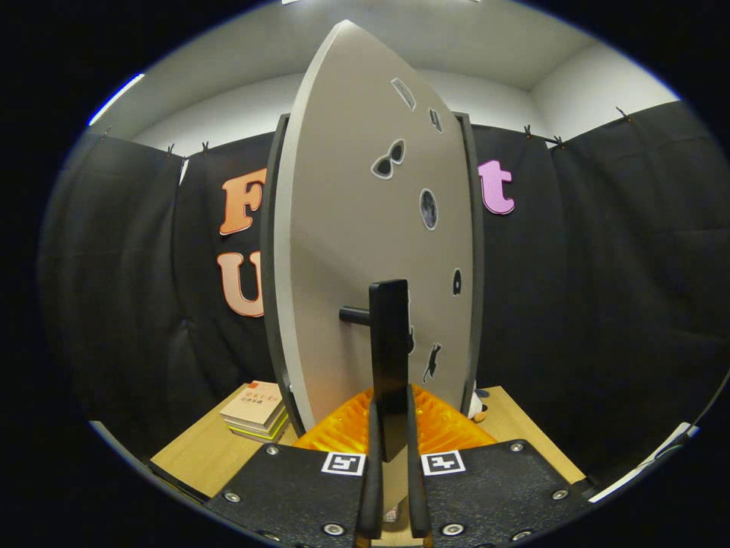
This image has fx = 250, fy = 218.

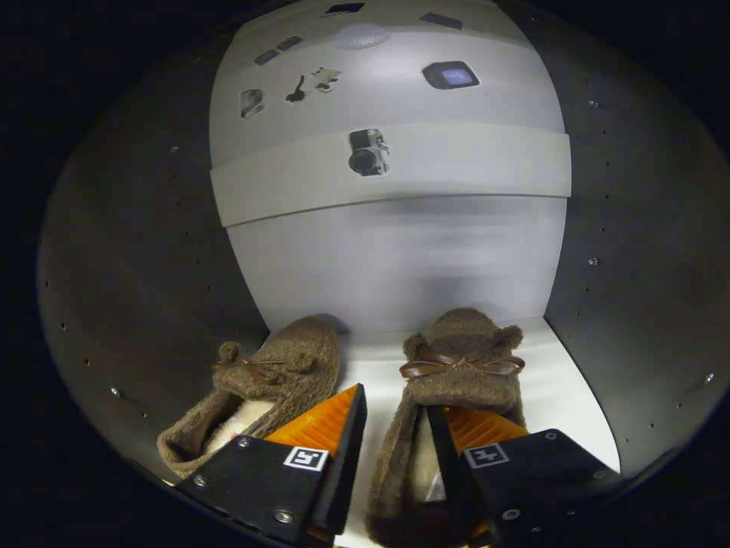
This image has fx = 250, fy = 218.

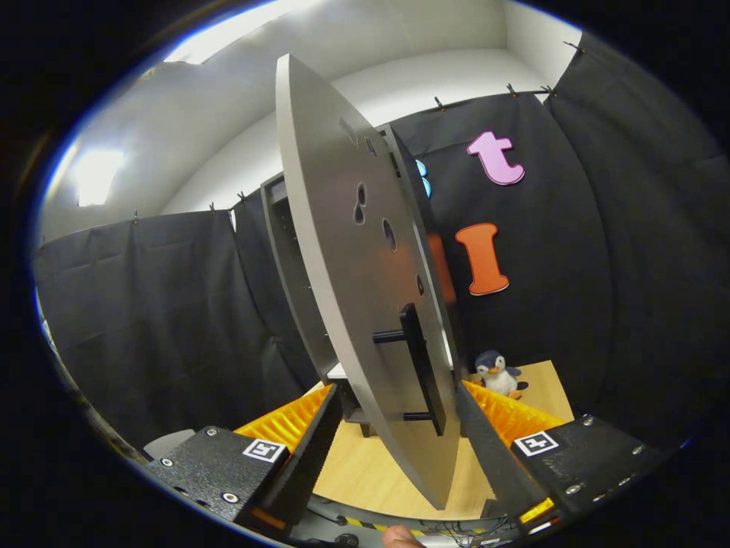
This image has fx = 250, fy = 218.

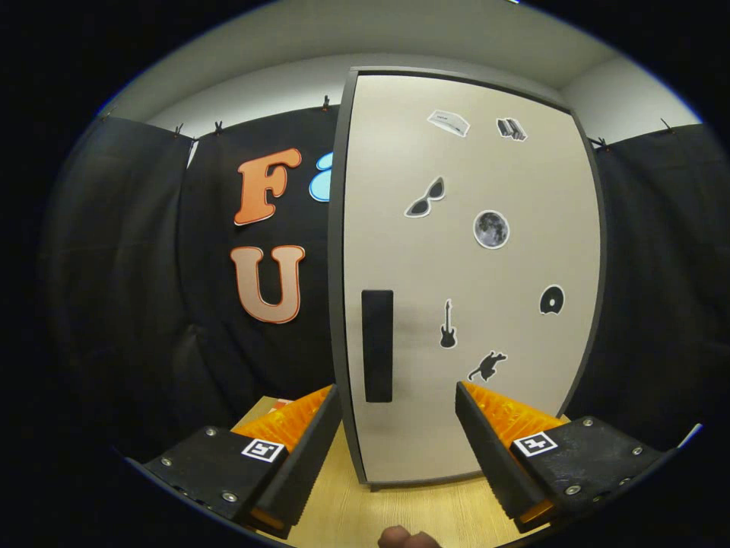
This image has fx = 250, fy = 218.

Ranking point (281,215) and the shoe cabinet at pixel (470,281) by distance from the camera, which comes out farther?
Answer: point (281,215)
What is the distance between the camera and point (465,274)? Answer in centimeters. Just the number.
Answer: 26.5
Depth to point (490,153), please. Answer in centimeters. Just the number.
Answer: 24.2
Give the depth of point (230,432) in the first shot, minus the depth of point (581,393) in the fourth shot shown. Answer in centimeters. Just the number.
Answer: -19.5
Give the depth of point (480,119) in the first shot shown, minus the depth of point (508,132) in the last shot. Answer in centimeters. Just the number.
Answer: 77.7
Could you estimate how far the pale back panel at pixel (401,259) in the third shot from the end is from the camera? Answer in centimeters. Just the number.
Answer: 22.2
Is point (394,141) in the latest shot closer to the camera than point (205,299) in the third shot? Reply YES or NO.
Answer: YES.
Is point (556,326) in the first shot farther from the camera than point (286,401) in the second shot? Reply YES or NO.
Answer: YES.
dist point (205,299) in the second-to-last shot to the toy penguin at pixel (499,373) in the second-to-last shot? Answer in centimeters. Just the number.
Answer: 140.3
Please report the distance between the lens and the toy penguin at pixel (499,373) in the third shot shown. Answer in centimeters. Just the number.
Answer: 63.2
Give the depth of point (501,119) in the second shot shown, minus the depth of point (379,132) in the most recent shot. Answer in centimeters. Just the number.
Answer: -11.7
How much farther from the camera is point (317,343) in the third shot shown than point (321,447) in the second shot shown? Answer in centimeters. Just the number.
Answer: 56.7
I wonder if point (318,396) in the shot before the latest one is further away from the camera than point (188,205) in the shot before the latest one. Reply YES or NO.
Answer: NO.
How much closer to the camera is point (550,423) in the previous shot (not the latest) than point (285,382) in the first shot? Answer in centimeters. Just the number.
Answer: 34.4
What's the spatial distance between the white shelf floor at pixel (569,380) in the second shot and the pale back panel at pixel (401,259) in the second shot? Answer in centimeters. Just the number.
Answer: 20.6
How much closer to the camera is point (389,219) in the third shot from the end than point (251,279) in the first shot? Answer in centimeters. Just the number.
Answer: 72.9
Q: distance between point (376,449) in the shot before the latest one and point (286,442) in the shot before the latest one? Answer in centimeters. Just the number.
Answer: 71.0
